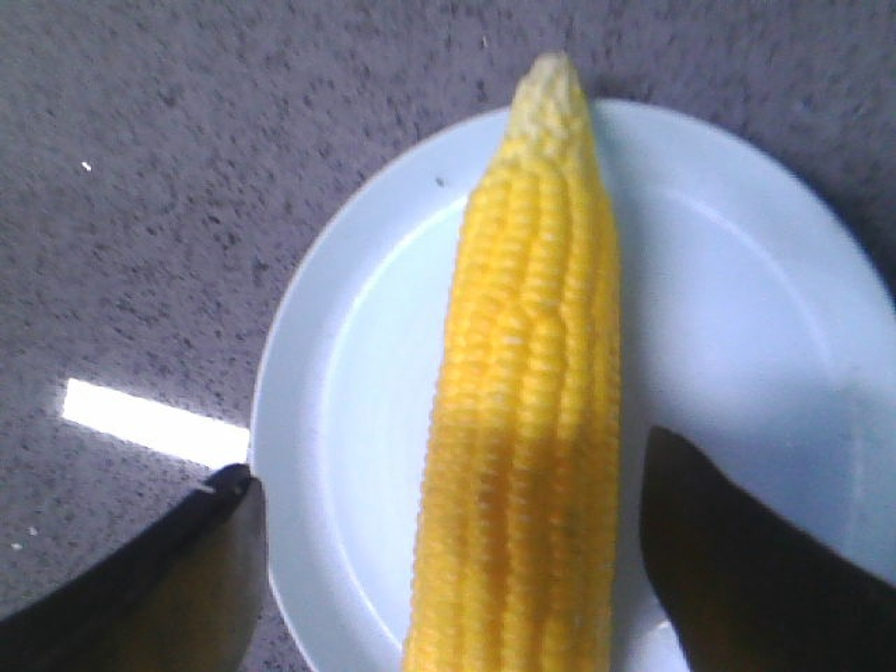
Is the plate at (x=760, y=322) sitting left or right of the fingertips? Answer: right
sideways move needed to align with the corn at (x=514, y=552), in centimeters? Digits only. Use signs: + is left. Answer: -1.2
To aim the TCP right at the plate at (x=760, y=322), is that up or down in the image? Answer: up
How far must you still advance to be level with the corn at (x=514, y=552), in centimeters? Digits only. Answer: 2.6
